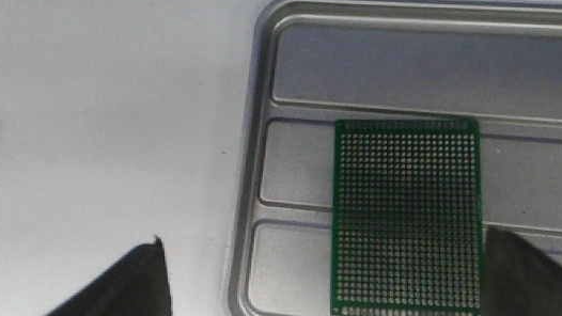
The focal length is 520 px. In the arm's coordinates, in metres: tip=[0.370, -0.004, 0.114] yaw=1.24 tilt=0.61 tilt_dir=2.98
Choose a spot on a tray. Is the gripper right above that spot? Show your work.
Tray: pixel (298, 241)
Where the gripper would land: (357, 269)
Gap right in the picture: about -0.024 m
Gap up in the picture: about 0.012 m
Picture right, in the arm's axes = (cos(yaw), sin(yaw)) = (cos(1.24), sin(1.24)) = (0.325, 0.946)
Picture up, in the arm's axes = (-sin(yaw), cos(yaw)) = (-0.946, 0.325)
Move = gap right * picture right + gap up * picture up = -0.024 * (0.325, 0.946) + 0.012 * (-0.946, 0.325) = (-0.019, -0.019) m
Goal = tip + move = (0.370, -0.004) + (-0.019, -0.019) = (0.351, -0.023) m
Distance to move = sqrt((-0.019)^2 + (-0.019)^2) = 0.027 m
Lined up (within 0.02 m)? 0.027 >= 0.02, so no
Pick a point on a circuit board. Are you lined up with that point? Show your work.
Circuit board: pixel (406, 218)
Where the gripper would land: (357, 269)
Gap right in the picture: about 0.021 m
Gap up in the picture: about 0.020 m
Picture right, in the arm's axes = (cos(yaw), sin(yaw)) = (cos(1.24), sin(1.24)) = (0.325, 0.946)
Picture up, in the arm's axes = (-sin(yaw), cos(yaw)) = (-0.946, 0.325)
Move = gap right * picture right + gap up * picture up = 0.021 * (0.325, 0.946) + 0.020 * (-0.946, 0.325) = (-0.012, 0.026) m
Goal = tip + move = (0.370, -0.004) + (-0.012, 0.026) = (0.358, 0.022) m
Distance to move = sqrt((-0.012)^2 + 0.026^2) = 0.029 m
Lined up (within 0.02 m)? 0.029 >= 0.02, so no
